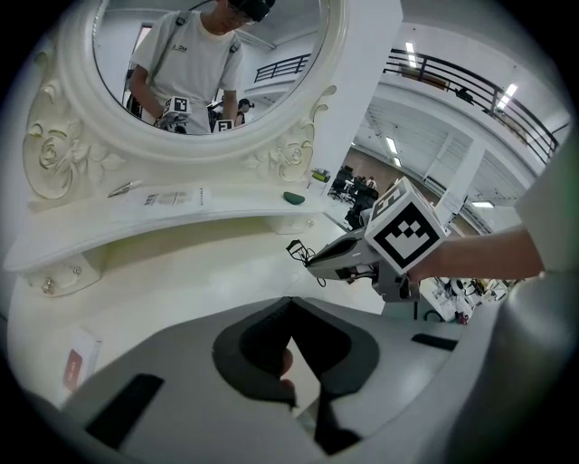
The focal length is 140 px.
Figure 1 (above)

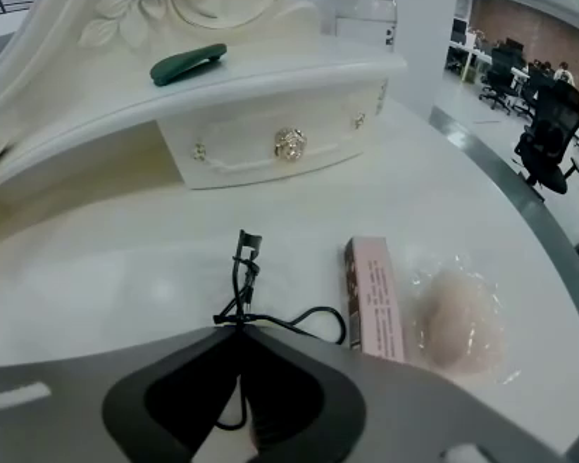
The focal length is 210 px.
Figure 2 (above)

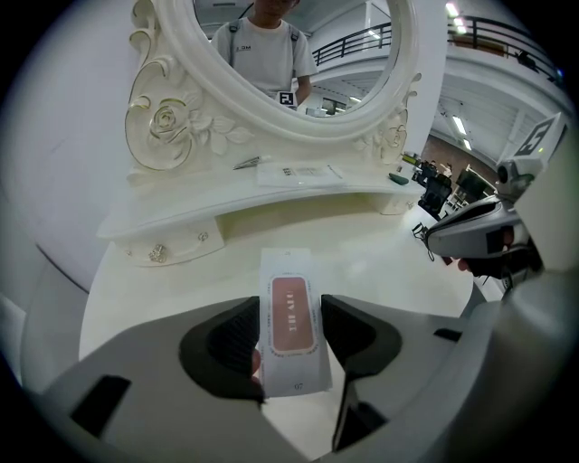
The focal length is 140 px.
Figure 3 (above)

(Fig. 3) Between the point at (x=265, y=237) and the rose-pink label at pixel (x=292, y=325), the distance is 16.7 cm.
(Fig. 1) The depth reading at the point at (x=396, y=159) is 371.8 cm.
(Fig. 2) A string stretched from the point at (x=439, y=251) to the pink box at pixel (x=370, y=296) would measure 7.6 cm.
